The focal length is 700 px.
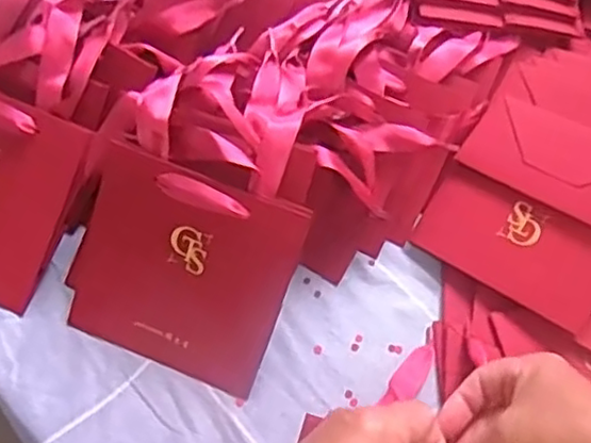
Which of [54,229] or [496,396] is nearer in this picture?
[496,396]

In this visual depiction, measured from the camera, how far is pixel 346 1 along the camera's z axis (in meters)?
0.56

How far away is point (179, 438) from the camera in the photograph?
47.0cm

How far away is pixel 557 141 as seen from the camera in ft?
1.70

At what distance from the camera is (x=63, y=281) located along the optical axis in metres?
0.52

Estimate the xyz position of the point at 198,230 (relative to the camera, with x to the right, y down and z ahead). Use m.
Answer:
(-0.064, 0.006, 0.462)

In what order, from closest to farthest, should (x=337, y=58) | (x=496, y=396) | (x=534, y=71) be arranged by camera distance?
(x=496, y=396) < (x=337, y=58) < (x=534, y=71)

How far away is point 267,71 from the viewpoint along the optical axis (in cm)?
51.2

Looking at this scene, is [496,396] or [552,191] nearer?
[496,396]

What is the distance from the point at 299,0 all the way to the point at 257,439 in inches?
13.62

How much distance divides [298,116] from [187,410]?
214 mm

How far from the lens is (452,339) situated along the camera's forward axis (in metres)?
0.49

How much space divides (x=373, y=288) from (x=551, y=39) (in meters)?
0.26

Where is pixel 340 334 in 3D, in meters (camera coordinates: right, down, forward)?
(0.033, 0.082, 0.504)

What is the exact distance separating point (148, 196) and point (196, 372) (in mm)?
126

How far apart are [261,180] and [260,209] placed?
0.02m

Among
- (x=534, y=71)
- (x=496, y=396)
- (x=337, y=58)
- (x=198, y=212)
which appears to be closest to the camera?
(x=496, y=396)

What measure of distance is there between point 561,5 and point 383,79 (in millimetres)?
181

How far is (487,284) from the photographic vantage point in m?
0.50

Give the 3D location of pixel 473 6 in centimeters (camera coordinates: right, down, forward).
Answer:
(14.8, -17.9, 57.3)

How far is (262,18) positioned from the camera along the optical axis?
55.9 cm

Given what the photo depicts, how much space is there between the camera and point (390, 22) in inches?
22.06

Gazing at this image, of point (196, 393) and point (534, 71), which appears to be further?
point (534, 71)
